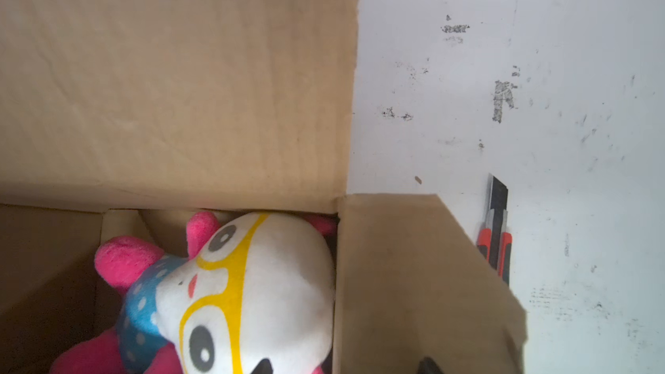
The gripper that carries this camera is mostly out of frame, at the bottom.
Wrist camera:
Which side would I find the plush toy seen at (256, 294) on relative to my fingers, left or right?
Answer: Left
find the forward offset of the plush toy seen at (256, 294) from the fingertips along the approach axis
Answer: 4.4 centimeters
